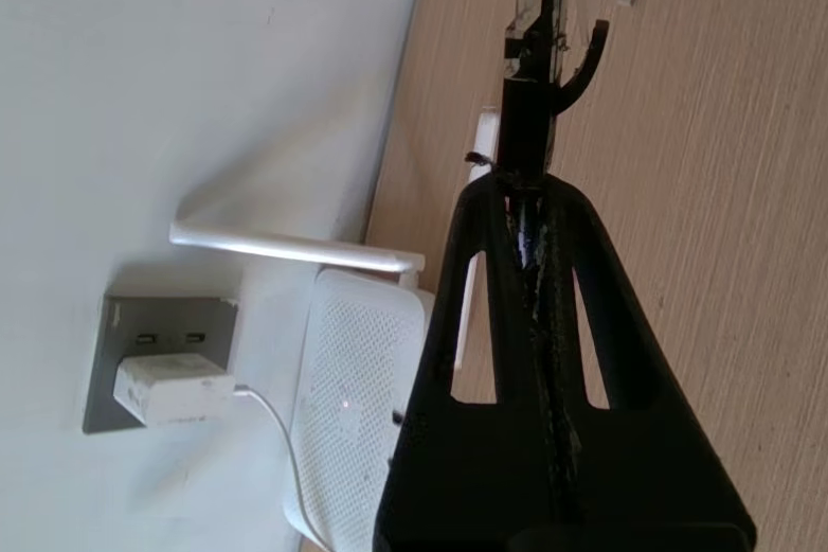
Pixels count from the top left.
If this image were a map with north pointing up, which of the antenna or the dark grey wall socket would lie further north?
Answer:
the antenna
If a reach ended at the white adapter instead of the router, which way must the arm go to fix it, right or left?
Answer:
right
Excluding the object nearer the right edge of the view, which one remains, the router or the white adapter?
Answer:
the white adapter
If the camera swivels sideways, in which direction, left or right, does the dark grey wall socket get centred before it is lost?
Answer:
left
An arm moving in from the image's left side grabs the first object it reaches horizontally. Which is it, the antenna or the dark grey wall socket?
Answer:
the dark grey wall socket
If you index the photo as a matrix with rows counted from the top, does the antenna sit in a later row than the router?
Answer:
no
